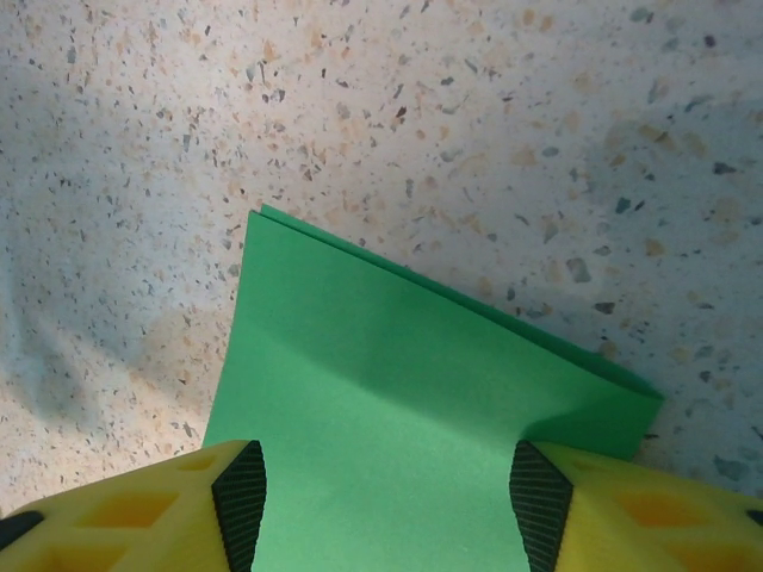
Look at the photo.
Is the separation between the green sheet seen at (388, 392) and the tool tip below 4 centimeters? (Y/N) Answer: Y.
